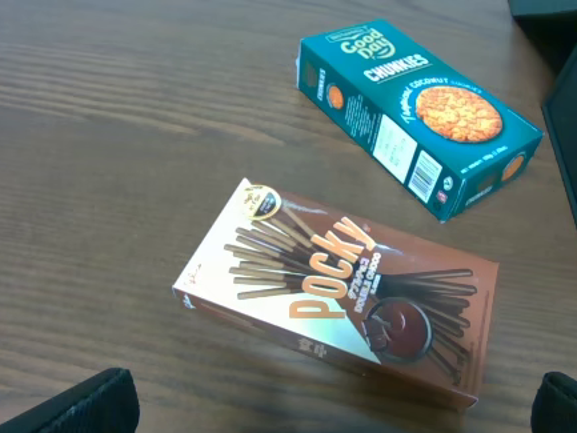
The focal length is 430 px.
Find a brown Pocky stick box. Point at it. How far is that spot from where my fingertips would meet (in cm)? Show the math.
Where the fingertips would meet: at (328, 393), depth ≈ 9.5 cm
Brown Pocky stick box: at (343, 307), depth ≈ 20.2 cm
Forward = object depth - fingertip depth = 20.2 - 9.5 = 10.7 cm
Right of the fingertips ≈ 0.6 cm
Down from the fingertips ≈ -0.3 cm
Total distance = √(forward² + right² + down²) = √(10.7² + 0.6² + (-0.3)²) = 10.7 cm
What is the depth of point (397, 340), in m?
0.196
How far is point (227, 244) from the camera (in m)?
0.216
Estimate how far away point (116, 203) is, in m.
0.255
